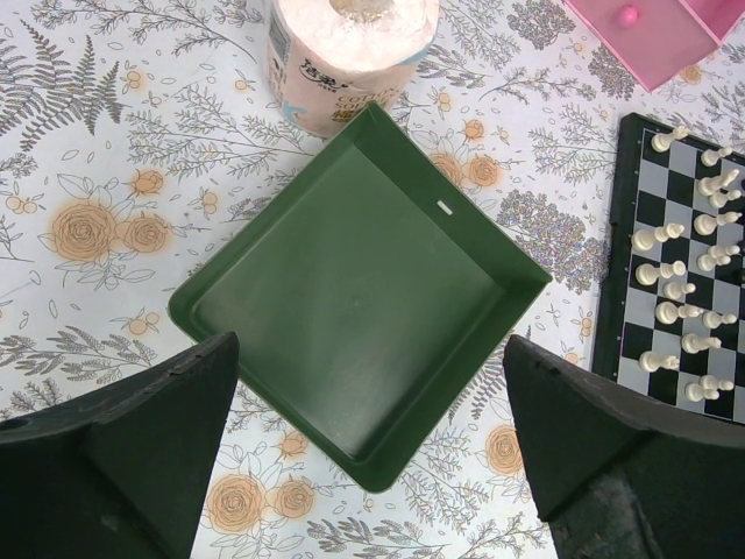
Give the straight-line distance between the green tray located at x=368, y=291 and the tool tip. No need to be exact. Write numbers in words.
Twenty-one centimetres.
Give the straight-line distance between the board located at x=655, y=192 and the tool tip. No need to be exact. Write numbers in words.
Forty centimetres.
